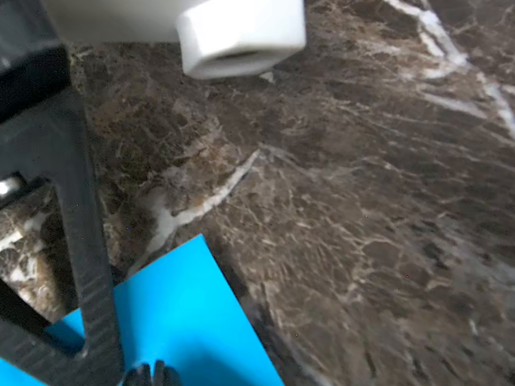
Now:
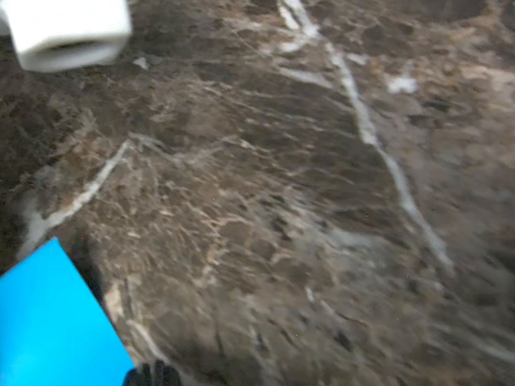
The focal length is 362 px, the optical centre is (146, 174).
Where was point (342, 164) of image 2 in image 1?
[504, 197]
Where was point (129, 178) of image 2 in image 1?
[261, 186]
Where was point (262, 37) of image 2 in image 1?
[401, 61]
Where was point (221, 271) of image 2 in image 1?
[368, 290]
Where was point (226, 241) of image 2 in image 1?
[372, 261]
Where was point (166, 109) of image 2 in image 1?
[298, 124]
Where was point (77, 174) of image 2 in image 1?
[205, 178]
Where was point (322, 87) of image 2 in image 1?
[475, 117]
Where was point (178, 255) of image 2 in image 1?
[319, 268]
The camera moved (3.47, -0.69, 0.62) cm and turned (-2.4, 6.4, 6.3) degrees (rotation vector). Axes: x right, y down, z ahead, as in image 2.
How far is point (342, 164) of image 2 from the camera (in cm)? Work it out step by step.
Match in image 1: (504, 197)
Lens distortion: small
Without the rotation = (504, 197) rotated by (2.4, -6.4, -6.3) degrees = (431, 147)
Shift in x = 431 - 342 = 89 px
Pixels from centre = 431 - 146 = 285 px
Depth = (focal length · move right - pixels from centre · move ahead) / shift = (362 · 3.47 - 285 · 0.62) / 89 = (1256.14 - 176.7) / 89 = 1079.44 / 89 = 12.1 cm
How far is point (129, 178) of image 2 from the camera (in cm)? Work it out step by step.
Match in image 1: (261, 186)
Lens distortion: small
Without the rotation = (261, 186) rotated by (2.4, -6.4, -6.3) degrees = (218, 161)
Shift in x = 218 - 129 = 89 px
Pixels from centre = 218 - 146 = 72 px
Depth = (focal length · move right - pixels from centre · move ahead) / shift = (362 · 3.47 - 72 · 0.62) / 89 = (1256.14 - 44.64) / 89 = 1211.5 / 89 = 13.6 cm
